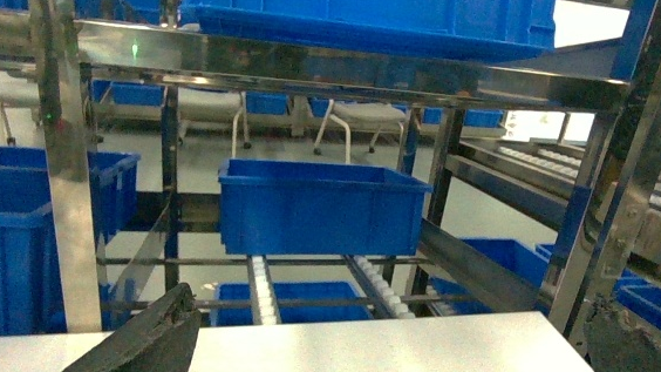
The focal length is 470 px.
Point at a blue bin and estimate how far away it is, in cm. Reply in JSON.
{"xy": [283, 208], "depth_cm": 102.4}
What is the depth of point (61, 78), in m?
0.440
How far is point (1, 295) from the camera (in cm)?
57.6
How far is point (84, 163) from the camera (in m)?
0.475
